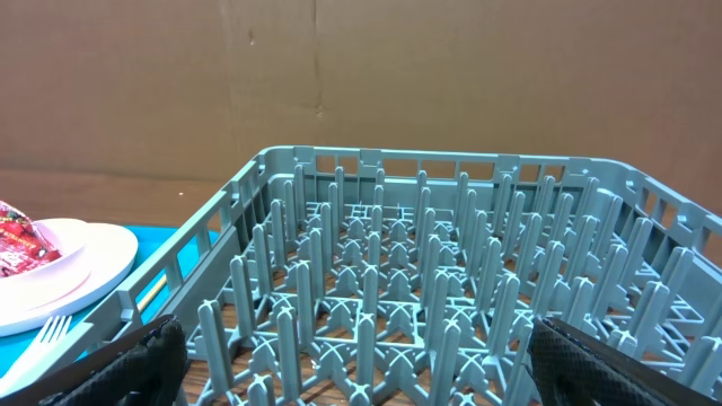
To get rid of the fork located at (53,331) with a single half-width crop, which side should I cut away, right or left?
left
Sliding the fork located at (53,331) straight sideways out of the frame, which way is the longer trip, left or right?
right
